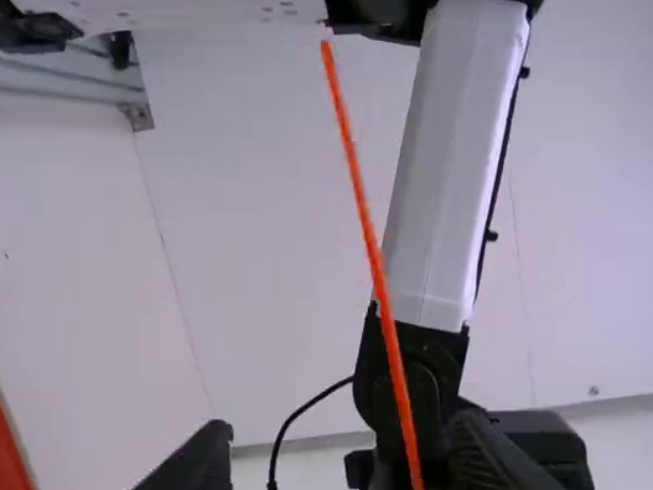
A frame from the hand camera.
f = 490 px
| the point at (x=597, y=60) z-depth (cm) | 74 |
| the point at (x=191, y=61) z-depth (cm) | 79 |
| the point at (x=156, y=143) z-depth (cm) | 82 |
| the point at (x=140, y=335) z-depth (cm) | 73 |
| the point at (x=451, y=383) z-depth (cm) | 25 |
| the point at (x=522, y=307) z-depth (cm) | 83 |
